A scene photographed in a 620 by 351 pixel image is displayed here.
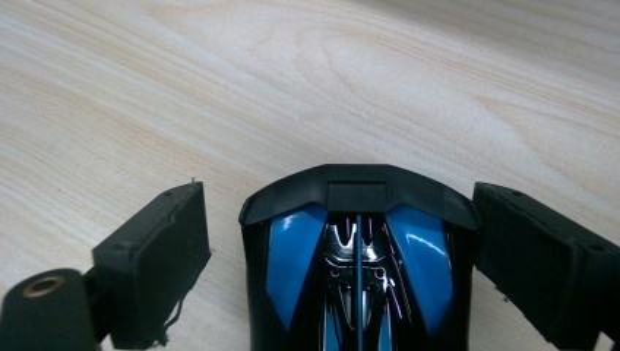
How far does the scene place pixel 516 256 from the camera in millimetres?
76

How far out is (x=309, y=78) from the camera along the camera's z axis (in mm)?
140

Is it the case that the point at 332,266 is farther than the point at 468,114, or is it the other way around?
the point at 468,114

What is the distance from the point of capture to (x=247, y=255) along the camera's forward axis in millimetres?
81

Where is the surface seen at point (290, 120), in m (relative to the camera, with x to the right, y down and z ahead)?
(-0.008, -0.023, 0.136)

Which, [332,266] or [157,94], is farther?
[157,94]

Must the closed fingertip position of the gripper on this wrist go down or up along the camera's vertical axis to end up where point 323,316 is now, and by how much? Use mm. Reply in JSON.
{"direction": "down", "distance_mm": 27}

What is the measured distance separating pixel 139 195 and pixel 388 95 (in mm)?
113

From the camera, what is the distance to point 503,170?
0.409 ft

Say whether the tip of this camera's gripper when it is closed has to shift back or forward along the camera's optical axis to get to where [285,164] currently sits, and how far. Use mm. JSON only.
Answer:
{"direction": "forward", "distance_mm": 19}

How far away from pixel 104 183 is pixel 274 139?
74 millimetres

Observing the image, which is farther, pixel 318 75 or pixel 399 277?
pixel 318 75

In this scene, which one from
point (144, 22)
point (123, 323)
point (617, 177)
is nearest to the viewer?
point (123, 323)

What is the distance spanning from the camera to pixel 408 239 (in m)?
0.076

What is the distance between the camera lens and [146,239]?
2.48 inches

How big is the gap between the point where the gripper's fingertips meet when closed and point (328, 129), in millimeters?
33

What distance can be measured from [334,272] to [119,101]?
0.418 ft

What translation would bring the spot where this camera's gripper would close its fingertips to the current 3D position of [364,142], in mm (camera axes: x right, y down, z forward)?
(14, -20, 19)

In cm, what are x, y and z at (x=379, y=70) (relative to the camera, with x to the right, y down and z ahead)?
(3.1, -4.6, 13.9)

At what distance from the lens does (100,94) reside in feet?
0.476

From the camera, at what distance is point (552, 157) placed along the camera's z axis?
12.5 cm

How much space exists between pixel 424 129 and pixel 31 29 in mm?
194

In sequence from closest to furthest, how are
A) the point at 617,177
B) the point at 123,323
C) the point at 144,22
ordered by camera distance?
the point at 123,323, the point at 617,177, the point at 144,22

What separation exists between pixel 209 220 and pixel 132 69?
3.22 inches

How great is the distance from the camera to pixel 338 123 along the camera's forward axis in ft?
0.439

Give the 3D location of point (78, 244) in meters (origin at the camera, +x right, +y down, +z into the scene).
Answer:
(-0.094, 0.028, 0.128)
